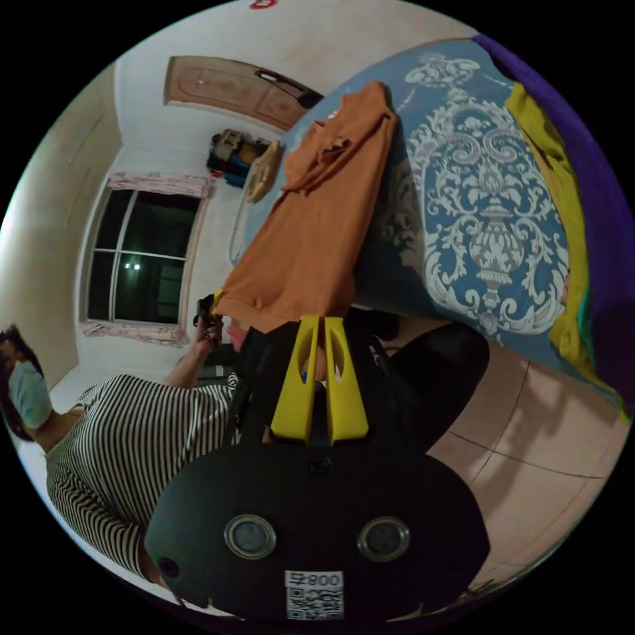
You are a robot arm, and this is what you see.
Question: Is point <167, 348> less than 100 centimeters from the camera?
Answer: no

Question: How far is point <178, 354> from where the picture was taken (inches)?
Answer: The camera sees point <178, 354> at a depth of 113 inches.

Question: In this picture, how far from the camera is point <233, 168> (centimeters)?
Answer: In camera coordinates, point <233, 168> has a depth of 240 centimeters.

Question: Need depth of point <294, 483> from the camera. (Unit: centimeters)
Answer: The distance between the lens and point <294, 483> is 4 centimeters.

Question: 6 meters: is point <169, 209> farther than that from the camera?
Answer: no

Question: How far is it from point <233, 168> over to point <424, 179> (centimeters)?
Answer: The actual distance between point <233, 168> and point <424, 179> is close to 371 centimeters.

